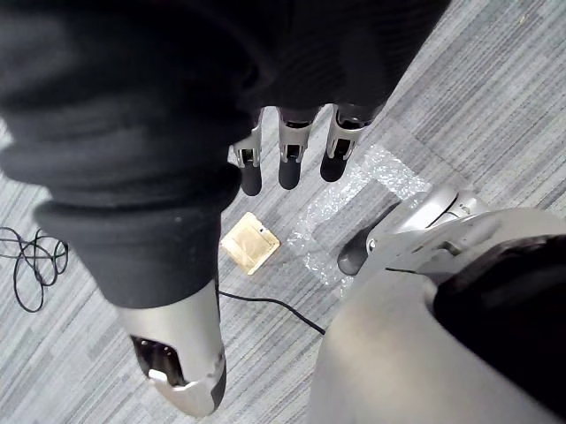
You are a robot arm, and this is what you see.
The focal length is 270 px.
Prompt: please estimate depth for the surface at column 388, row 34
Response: 6.1 cm

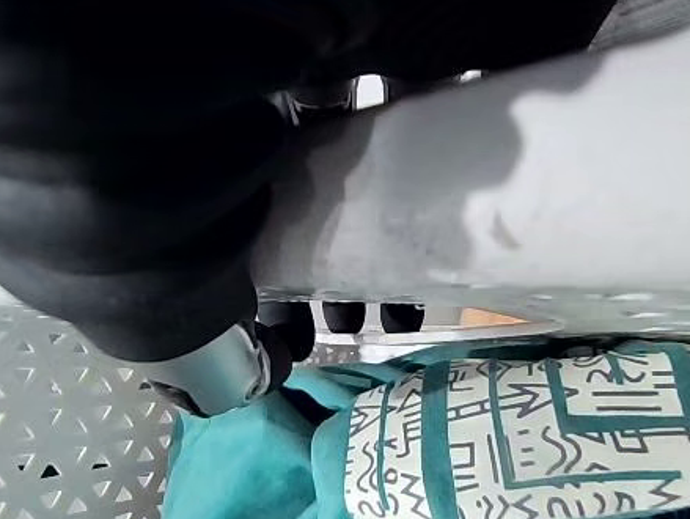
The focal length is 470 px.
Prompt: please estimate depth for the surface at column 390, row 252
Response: 7.2 cm

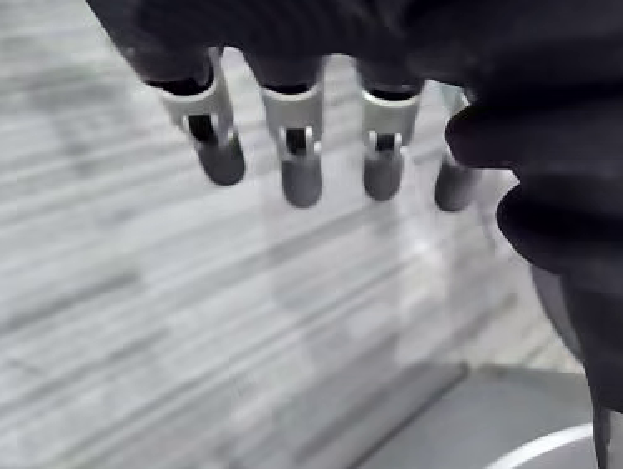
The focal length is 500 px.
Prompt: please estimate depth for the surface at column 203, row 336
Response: 59.4 cm

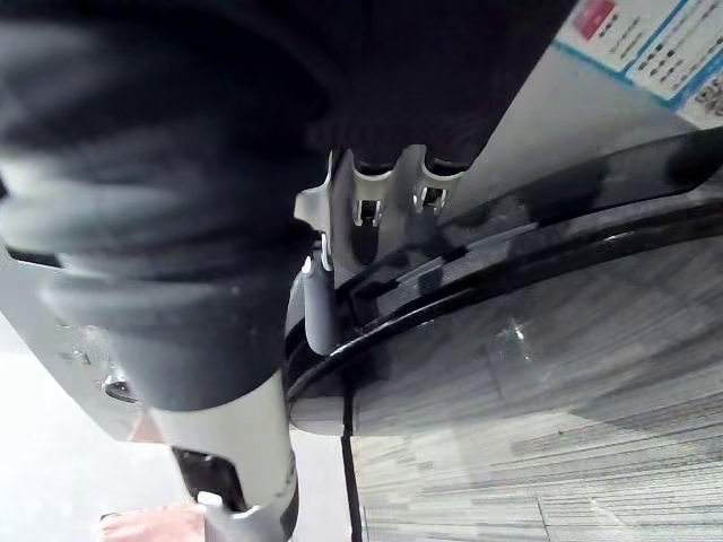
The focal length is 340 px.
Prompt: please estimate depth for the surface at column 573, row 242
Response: 13.0 cm

